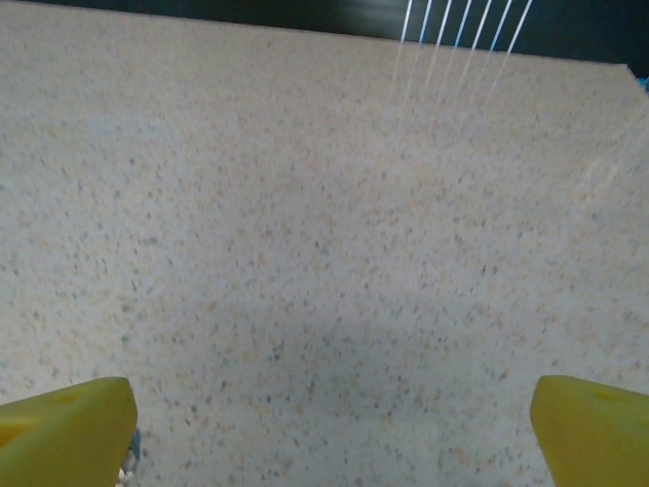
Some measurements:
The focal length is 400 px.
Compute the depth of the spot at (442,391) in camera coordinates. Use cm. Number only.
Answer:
19.0
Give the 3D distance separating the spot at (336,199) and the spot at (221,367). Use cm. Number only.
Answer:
12.8
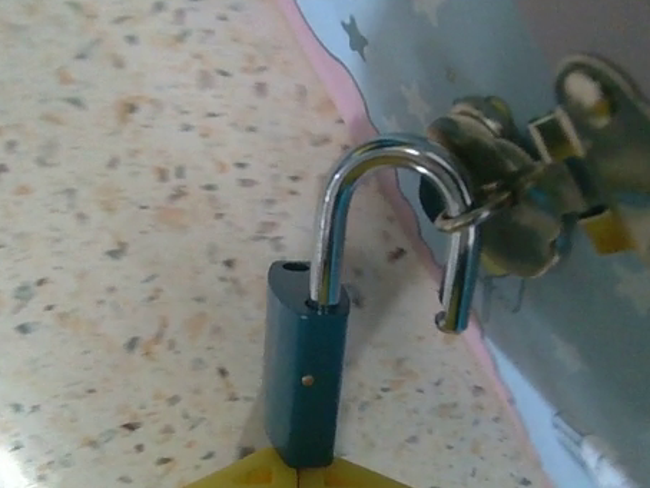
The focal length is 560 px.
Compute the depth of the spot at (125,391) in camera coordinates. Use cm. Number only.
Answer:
10.0
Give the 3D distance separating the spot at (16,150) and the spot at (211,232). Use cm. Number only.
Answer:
3.6
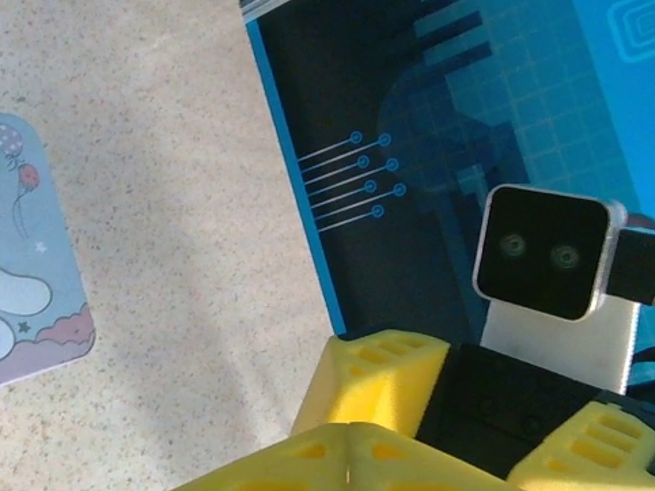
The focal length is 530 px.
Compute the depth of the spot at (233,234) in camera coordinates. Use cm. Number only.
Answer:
56.7
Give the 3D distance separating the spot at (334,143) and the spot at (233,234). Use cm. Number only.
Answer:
27.8
